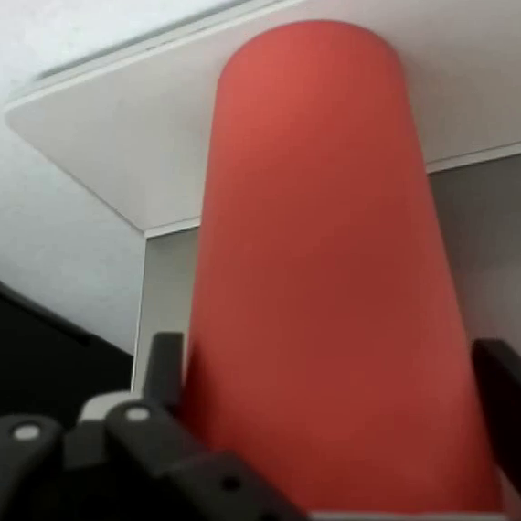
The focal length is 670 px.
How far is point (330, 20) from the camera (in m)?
0.19
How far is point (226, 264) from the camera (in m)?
0.17
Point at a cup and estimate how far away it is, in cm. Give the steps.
Position in the image: (328, 237)
Edge pixels: (191, 315), (446, 256)
Span in pixels = sqrt((446 - 191)^2 + (315 - 256)^2) = 262 px
Actual span ≈ 6.5 cm
Depth = focal length * actual span / span in pixels = 670 * 6.5 / 262 = 16.6 cm
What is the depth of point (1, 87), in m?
0.25
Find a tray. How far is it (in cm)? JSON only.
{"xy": [487, 71], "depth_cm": 20.7}
